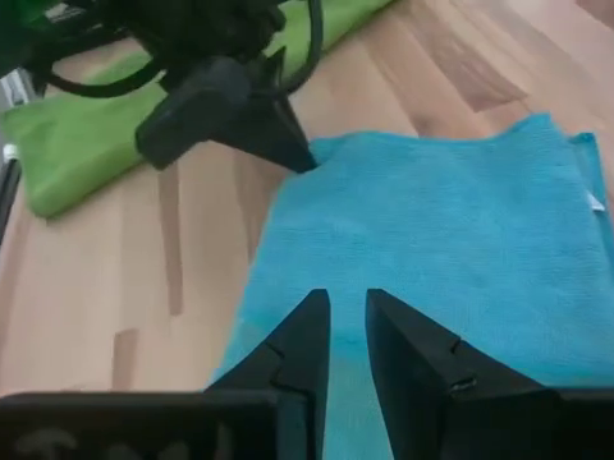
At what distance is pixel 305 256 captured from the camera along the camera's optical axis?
0.250m

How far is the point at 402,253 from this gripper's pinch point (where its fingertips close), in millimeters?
137

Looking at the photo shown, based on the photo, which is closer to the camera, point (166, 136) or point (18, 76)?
point (166, 136)

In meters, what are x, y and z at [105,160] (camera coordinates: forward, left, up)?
(0.323, 0.157, 0.054)

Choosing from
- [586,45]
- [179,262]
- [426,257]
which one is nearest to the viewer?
[426,257]

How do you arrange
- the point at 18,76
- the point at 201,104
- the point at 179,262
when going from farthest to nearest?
the point at 18,76 > the point at 179,262 > the point at 201,104

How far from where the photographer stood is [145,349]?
235mm

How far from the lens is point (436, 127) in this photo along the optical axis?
0.293 m

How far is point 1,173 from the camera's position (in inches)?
14.33

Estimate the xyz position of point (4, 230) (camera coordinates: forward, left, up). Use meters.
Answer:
(0.320, 0.235, -0.001)

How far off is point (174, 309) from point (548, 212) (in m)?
0.224

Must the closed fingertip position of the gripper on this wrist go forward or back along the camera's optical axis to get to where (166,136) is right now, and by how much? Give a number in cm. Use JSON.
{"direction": "forward", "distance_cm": 7.0}

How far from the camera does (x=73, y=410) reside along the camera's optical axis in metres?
0.035

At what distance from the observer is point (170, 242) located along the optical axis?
279 mm

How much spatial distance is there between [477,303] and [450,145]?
0.116 metres

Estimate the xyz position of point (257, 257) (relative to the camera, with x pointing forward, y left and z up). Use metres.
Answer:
(0.255, 0.030, -0.017)

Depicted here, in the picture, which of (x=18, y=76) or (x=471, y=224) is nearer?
(x=471, y=224)

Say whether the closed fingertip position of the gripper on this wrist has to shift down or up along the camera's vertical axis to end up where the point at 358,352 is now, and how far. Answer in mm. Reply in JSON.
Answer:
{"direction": "down", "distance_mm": 43}

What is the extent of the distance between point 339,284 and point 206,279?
8.3 centimetres

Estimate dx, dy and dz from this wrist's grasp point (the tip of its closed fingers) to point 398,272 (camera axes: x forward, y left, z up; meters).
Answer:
(0.123, -0.040, -0.005)

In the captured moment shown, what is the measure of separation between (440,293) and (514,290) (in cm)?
3.7

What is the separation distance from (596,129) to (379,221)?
0.154 metres

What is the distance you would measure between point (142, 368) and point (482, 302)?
0.610 ft

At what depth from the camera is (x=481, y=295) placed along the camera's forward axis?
21.4 cm

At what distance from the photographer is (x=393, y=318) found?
0.085 metres

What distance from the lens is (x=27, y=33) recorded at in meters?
0.179

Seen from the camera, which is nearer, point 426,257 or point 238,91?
point 238,91
